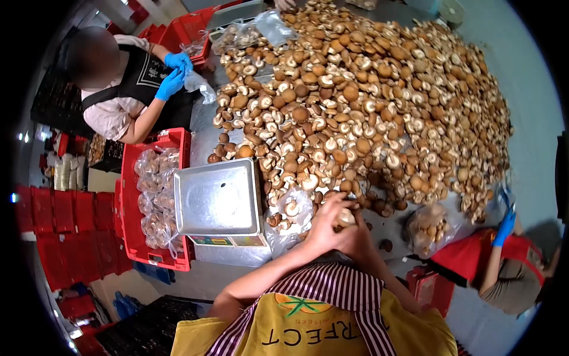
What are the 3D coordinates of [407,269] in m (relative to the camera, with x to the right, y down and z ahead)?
(1.076, 0.847, 1.283)

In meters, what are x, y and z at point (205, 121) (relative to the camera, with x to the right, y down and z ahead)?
(-0.384, -0.250, 0.724)

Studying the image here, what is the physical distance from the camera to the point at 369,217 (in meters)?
0.597

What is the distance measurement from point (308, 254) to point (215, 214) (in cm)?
35.2

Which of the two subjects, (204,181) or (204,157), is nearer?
(204,181)

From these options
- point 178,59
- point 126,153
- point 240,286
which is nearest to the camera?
point 240,286

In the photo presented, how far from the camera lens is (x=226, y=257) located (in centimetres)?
66.1

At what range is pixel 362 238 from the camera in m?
0.421

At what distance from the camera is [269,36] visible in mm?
616

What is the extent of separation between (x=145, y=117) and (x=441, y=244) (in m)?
1.225

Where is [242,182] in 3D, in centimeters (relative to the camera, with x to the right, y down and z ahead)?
(-15.6, 1.4, 57.0)

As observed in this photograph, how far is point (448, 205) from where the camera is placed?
1.748ft

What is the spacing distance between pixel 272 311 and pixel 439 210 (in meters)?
0.653

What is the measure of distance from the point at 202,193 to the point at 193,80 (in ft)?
1.448

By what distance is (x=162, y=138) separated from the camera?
0.674m

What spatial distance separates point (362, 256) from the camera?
401 millimetres

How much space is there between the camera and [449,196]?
547mm

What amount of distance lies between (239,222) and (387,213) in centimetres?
50.1

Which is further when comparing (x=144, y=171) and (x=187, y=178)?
(x=144, y=171)

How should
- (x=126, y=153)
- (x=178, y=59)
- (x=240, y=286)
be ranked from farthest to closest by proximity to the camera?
(x=126, y=153) > (x=178, y=59) > (x=240, y=286)

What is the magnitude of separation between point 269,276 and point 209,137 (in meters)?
0.614

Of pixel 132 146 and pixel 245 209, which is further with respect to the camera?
pixel 132 146

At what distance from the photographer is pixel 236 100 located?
2.127ft
